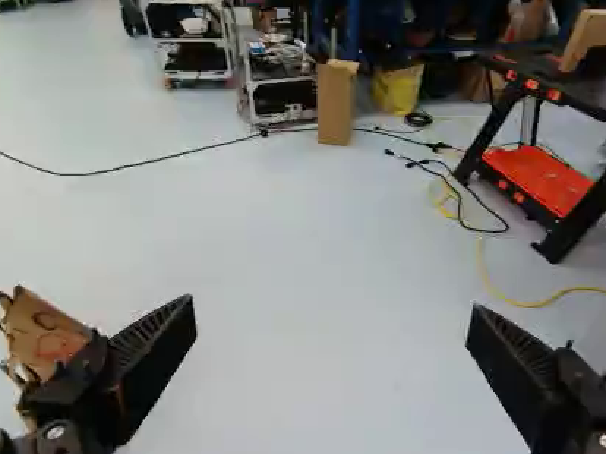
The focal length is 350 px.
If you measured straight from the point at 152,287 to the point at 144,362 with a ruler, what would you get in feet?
4.5
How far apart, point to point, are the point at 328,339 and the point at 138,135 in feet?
6.5
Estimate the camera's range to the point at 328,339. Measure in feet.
3.9
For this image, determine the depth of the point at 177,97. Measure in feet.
9.6
